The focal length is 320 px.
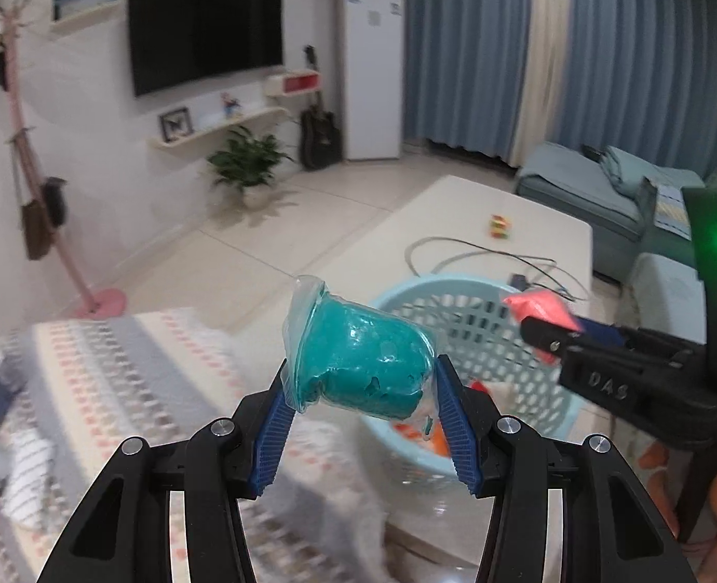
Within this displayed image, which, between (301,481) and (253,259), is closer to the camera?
(301,481)

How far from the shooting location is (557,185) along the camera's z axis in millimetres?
1217

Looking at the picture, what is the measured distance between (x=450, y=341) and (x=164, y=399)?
1.290 feet

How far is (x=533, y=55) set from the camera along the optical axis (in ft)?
5.190

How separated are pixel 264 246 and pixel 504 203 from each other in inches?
46.36

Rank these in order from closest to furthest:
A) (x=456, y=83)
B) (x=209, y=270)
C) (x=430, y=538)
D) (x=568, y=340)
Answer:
(x=568, y=340) → (x=430, y=538) → (x=209, y=270) → (x=456, y=83)

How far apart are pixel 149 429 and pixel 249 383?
0.307ft

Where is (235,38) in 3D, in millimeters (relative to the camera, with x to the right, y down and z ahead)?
(-744, -1492, 1345)

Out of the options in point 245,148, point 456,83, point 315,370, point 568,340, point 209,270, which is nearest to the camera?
point 315,370

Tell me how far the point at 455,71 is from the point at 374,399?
2.734m

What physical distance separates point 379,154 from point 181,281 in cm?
183.5

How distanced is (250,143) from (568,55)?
231.6 cm

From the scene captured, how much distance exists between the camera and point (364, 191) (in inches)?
82.00

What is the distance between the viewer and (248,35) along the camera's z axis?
1395 millimetres

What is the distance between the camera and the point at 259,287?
1385mm

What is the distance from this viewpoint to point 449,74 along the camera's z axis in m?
2.049

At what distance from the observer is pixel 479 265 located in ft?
2.788

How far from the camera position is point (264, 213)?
1.886m

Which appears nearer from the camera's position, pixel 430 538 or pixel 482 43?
pixel 430 538

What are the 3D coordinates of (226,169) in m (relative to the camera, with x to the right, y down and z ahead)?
(-0.777, -0.708, 1.655)

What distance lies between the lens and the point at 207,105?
150.9 cm

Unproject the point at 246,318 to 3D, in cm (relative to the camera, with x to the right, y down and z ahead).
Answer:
(-45.3, 11.1, 124.1)

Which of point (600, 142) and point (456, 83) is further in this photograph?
point (456, 83)
